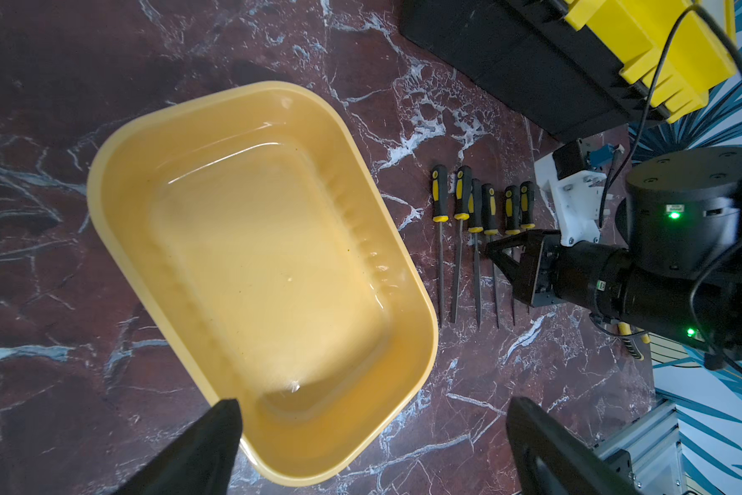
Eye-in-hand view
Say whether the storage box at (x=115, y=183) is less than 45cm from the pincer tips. yep
